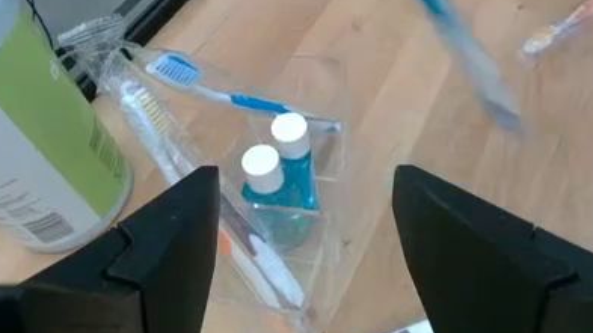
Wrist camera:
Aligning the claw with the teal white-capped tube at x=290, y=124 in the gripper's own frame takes 0.01 m to the right and 0.05 m down.
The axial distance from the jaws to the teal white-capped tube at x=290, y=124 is 0.16 m.
